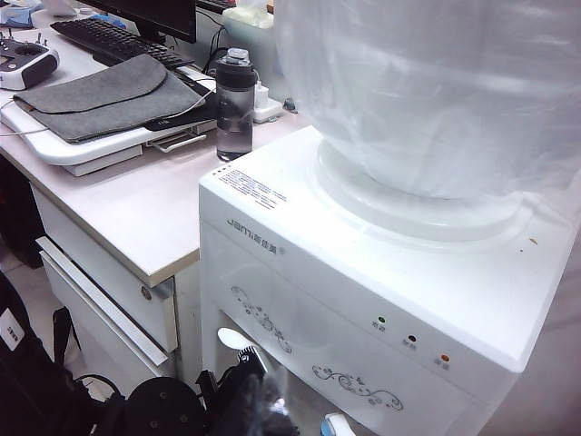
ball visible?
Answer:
No
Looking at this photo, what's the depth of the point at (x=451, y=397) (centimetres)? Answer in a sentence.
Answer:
The camera is separated from the point at (x=451, y=397) by 28.9 cm.
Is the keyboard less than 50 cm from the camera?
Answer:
No
